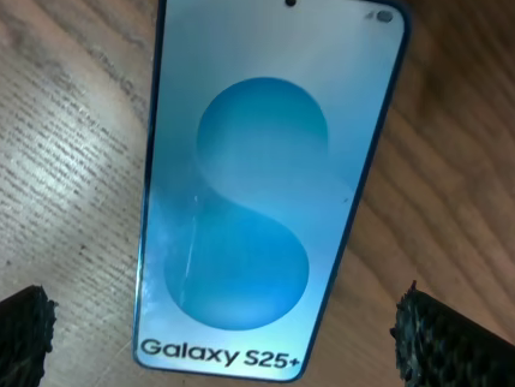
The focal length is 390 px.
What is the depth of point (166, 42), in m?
0.115
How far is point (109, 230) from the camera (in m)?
0.149
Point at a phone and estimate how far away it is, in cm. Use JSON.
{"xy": [279, 51], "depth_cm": 11.7}
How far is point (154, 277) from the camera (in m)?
0.148
